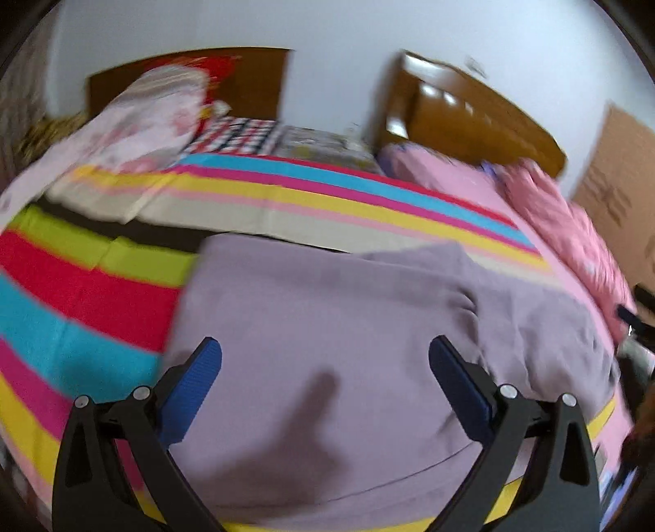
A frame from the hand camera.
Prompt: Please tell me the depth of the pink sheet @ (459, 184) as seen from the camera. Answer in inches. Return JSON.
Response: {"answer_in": 38.2}

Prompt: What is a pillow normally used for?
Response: Supporting the head during sleep

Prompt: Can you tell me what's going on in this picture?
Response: A gripper with two blue-padded fingers is held over a greyish-purple cloth spread on a brightly striped bed cover, with two wooden headboards behind.

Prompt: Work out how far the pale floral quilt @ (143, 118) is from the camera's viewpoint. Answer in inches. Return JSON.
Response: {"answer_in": 28.7}

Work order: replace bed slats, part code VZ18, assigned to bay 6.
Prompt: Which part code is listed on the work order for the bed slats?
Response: VZ18

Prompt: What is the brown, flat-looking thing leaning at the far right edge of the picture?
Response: A cardboard box

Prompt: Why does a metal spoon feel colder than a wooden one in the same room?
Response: Metal conducts heat away from your hand faster than wood does.

